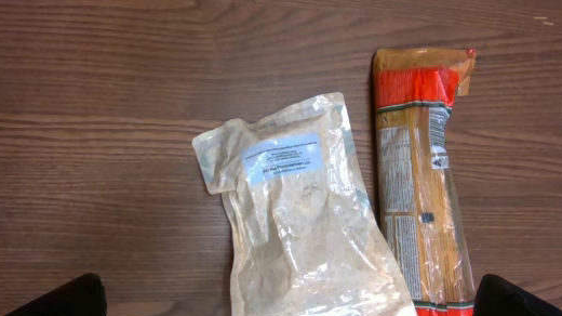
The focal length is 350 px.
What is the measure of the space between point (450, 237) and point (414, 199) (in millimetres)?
44

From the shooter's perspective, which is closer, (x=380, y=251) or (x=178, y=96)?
(x=380, y=251)

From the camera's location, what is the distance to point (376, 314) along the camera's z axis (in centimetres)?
29.9

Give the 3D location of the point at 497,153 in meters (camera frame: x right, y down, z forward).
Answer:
(0.240, -0.005, 0.385)

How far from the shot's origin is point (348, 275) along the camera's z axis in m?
0.298

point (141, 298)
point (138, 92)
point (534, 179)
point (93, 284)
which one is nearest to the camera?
point (93, 284)

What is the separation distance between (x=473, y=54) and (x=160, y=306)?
0.369m

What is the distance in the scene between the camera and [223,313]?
308mm

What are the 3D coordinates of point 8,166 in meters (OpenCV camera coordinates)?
(-0.231, 0.007, 0.296)

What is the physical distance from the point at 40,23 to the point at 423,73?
1.144 ft

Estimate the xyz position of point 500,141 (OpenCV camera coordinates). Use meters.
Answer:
(0.246, -0.019, 0.389)

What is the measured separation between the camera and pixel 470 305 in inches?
3.55

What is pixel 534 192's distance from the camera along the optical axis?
0.387 m

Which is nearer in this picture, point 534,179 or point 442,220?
point 442,220

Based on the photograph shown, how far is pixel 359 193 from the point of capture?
0.332 metres

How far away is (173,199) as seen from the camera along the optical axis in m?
0.315

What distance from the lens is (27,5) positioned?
1.044 ft

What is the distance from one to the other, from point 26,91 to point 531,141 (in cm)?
51.7

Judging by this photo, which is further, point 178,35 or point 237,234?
point 178,35

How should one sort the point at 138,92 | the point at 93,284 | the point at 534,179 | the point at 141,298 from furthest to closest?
1. the point at 534,179
2. the point at 138,92
3. the point at 141,298
4. the point at 93,284

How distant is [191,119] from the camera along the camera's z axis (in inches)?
12.97

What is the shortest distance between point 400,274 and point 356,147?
5.00 inches

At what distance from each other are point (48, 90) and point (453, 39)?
0.416 metres
